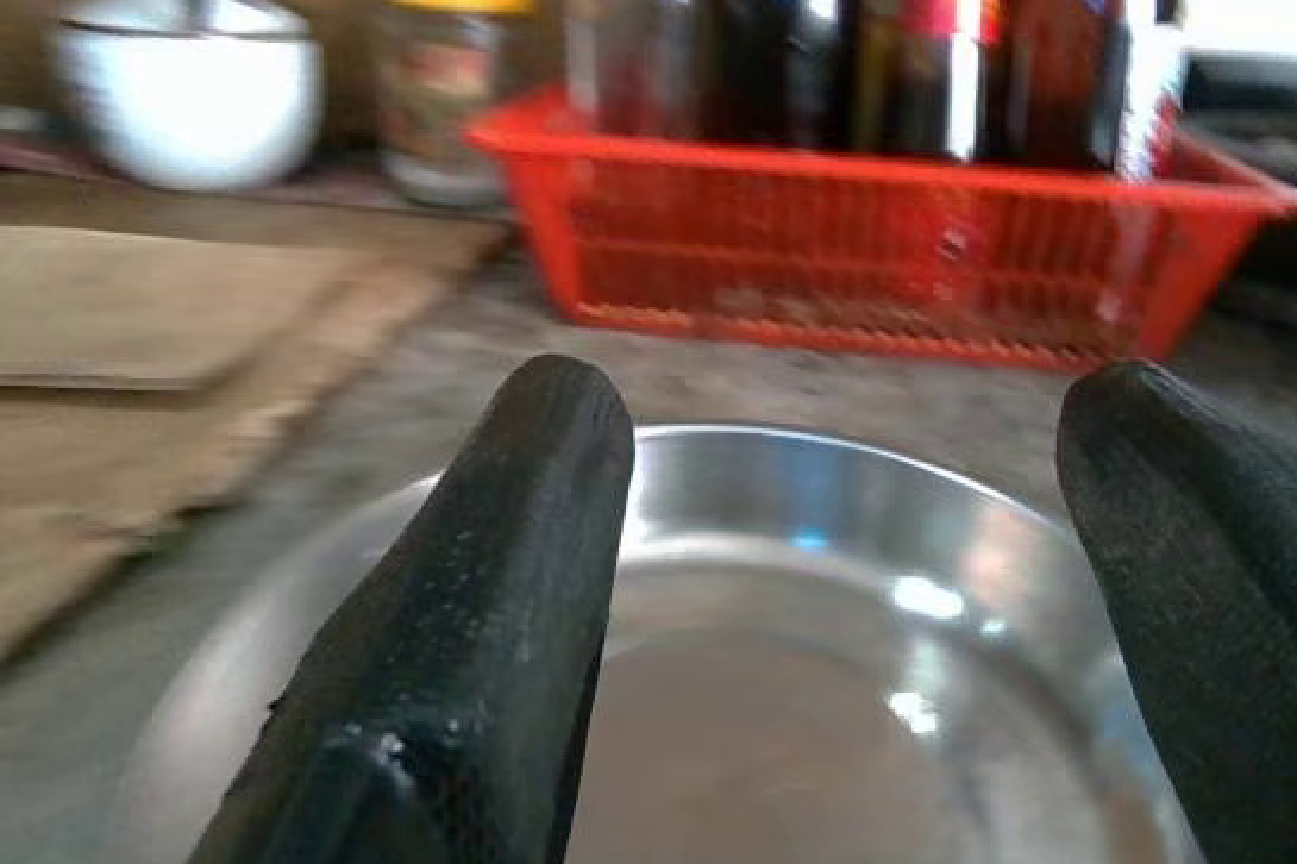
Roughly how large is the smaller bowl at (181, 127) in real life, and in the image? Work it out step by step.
True size ≈ 8.9 cm
Edge pixels: (176, 189), (191, 28)
Size in pixels = sqrt((191 - 176)^2 + (189 - 28)^2) = 162 px
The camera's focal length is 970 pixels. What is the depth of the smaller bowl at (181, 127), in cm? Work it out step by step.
Depth = focal length * true size / size in pixels = 970 * 8.9 / 162 = 53.3 cm
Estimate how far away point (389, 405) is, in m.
0.331
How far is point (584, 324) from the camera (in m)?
0.408
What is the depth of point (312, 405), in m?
0.316
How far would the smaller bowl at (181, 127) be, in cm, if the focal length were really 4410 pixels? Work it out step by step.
Depth = focal length * true size / size in pixels = 4410 * 8.9 / 162 = 242.3 cm
